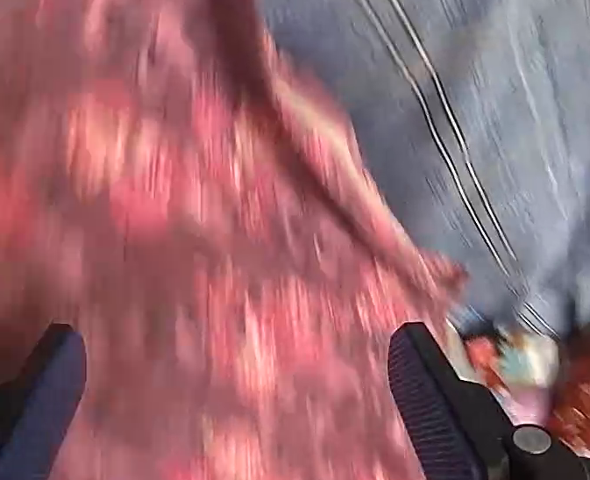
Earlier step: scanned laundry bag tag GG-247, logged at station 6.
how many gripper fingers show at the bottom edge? Two gripper fingers are visible.
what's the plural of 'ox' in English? Oxen
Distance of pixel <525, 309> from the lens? 699 millimetres
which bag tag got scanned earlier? GG-247
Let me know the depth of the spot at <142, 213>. 176 millimetres
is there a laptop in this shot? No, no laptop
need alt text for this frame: Blurry wrist-camera view of reddish-pink patterned fabric next to blue denim-like cloth with pale stitching.
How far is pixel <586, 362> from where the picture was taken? 723 millimetres
